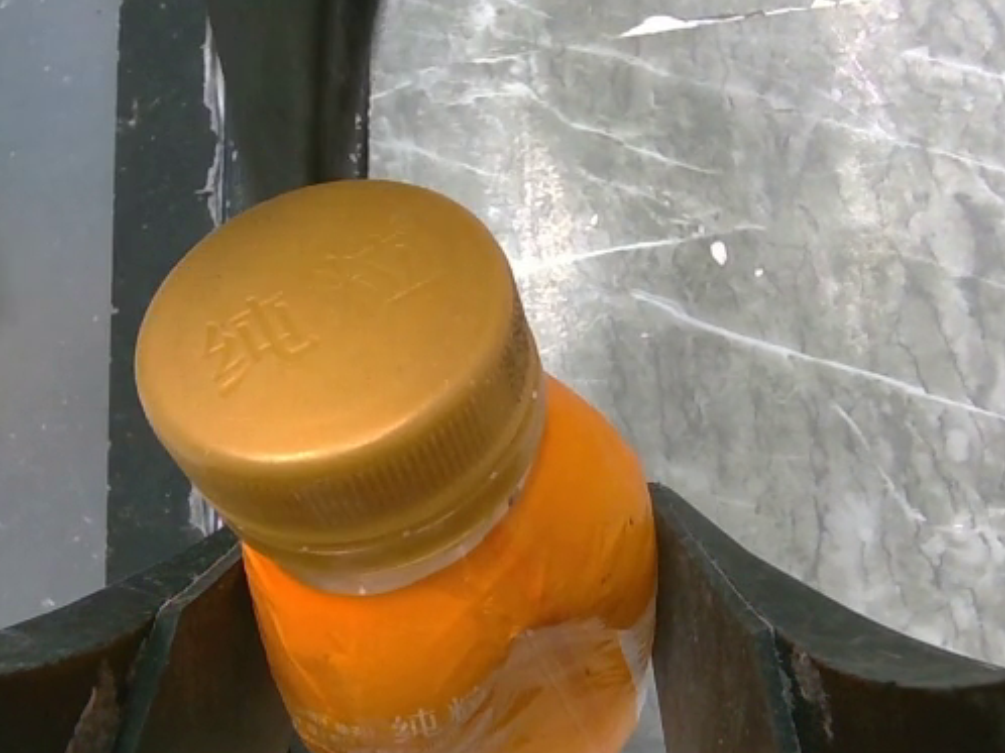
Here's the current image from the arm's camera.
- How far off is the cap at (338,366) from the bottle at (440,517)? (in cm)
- 1.8 cm
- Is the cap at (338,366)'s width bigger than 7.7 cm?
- Nope
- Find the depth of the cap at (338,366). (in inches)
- 2.8 in
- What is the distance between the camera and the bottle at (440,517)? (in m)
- 0.079 m
